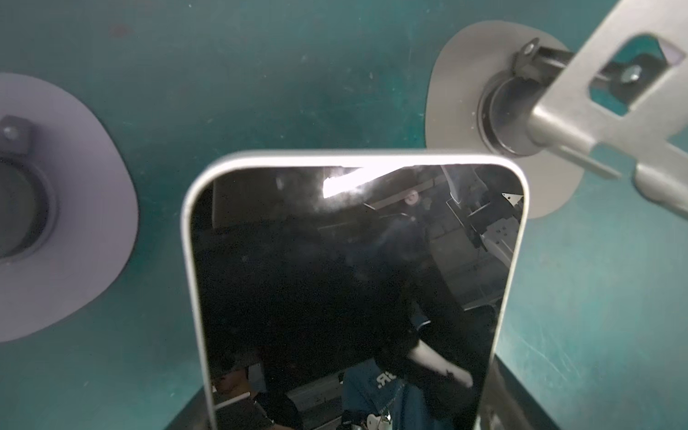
**I wonder if the point at (163, 356) is further away from the camera than the point at (597, 200).**
No.

**Which one is less deep in the scene, the point at (87, 1) or the point at (629, 376)?**
The point at (87, 1).

**Compute the depth of the point at (275, 27) in camera coordinates.**
4.7 in.

**Judge whether the point at (586, 398) lies more than 3 in away from the camera.**
Yes.

